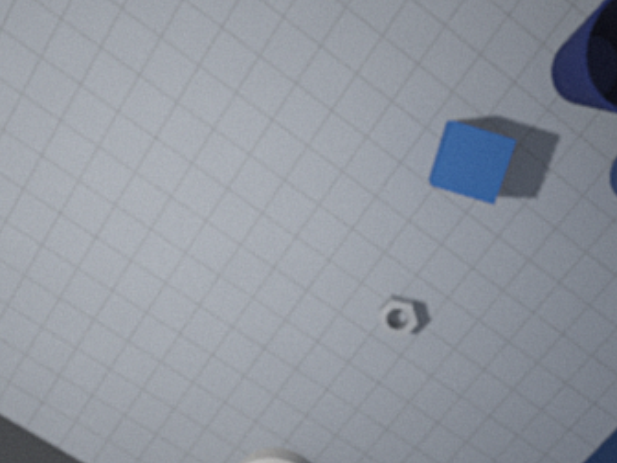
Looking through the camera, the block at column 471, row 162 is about 36.3 cm away.
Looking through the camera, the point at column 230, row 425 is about 50.5 cm away.
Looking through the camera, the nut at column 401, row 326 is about 44.2 cm away.
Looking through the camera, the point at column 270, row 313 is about 47.3 cm away.
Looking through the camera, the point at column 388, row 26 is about 40.4 cm away.
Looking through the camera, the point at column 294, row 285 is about 46.3 cm away.
